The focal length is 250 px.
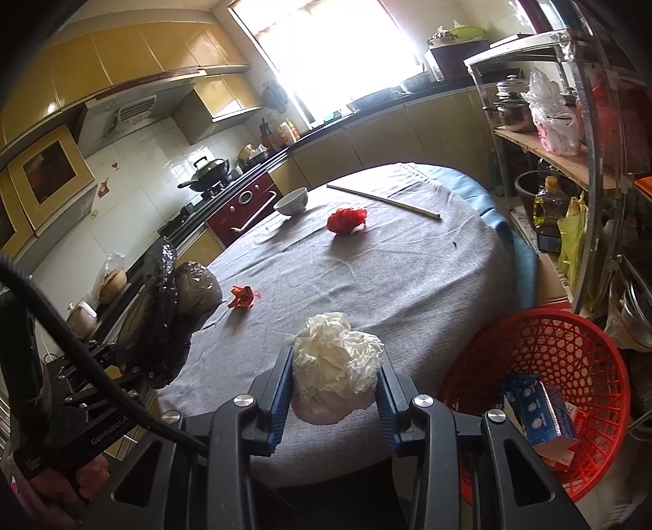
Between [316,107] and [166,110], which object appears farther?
[316,107]

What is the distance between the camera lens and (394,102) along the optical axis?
1.19 m

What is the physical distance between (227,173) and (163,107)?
0.77 metres

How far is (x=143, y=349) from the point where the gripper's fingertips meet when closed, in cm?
13.2

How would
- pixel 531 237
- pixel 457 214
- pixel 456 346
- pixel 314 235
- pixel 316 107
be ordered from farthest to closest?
pixel 316 107, pixel 531 237, pixel 314 235, pixel 457 214, pixel 456 346

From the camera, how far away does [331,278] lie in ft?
1.31

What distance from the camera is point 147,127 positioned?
3.690 feet

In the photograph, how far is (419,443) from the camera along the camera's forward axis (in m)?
0.06

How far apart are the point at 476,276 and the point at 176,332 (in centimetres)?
29.7

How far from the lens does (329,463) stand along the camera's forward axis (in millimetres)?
192

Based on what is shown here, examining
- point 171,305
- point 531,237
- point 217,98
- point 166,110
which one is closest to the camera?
point 171,305

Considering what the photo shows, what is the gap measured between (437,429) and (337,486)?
0.20 m

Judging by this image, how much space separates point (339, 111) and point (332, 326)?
7.358 feet

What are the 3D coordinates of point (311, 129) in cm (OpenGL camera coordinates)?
(-16.6, 140.8, -191.2)

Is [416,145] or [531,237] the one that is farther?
[416,145]

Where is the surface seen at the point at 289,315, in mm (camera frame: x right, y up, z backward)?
(-63, -43, -383)

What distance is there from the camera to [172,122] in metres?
1.30

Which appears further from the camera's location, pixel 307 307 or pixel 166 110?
pixel 166 110

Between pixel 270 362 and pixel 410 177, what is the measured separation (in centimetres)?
51.9

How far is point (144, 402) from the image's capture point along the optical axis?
114 millimetres

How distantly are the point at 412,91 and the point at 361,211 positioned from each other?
1.56 meters

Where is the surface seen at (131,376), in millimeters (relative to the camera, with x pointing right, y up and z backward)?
(-134, -60, -121)

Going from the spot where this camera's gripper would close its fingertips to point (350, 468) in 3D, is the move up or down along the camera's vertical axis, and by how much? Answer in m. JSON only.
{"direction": "down", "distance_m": 0.133}

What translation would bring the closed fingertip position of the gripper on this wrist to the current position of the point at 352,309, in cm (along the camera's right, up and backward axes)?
(2.8, 0.8, -19.5)

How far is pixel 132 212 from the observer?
1086 millimetres

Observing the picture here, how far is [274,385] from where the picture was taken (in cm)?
8.8

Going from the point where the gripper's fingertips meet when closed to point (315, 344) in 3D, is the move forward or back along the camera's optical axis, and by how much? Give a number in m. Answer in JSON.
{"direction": "back", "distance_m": 0.022}
